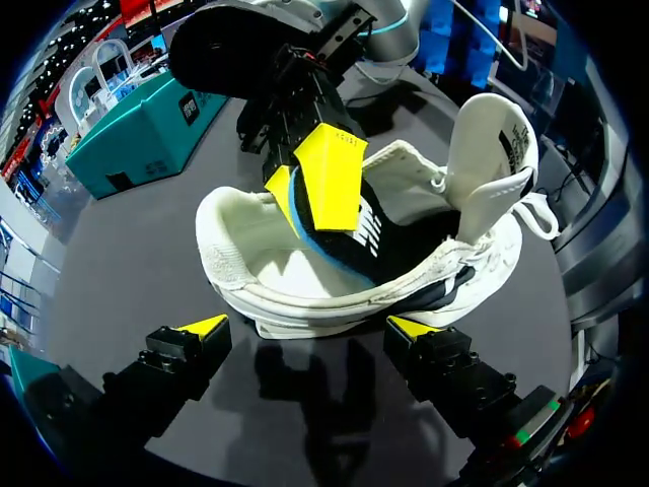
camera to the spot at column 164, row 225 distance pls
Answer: ~9.4 in
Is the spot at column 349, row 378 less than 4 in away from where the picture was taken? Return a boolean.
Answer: false
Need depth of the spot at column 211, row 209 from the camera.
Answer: ~3.4 in
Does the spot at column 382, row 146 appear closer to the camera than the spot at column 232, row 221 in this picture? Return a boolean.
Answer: false
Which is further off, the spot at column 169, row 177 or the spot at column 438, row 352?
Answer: the spot at column 169, row 177
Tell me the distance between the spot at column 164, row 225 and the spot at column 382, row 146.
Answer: ~13.1 in
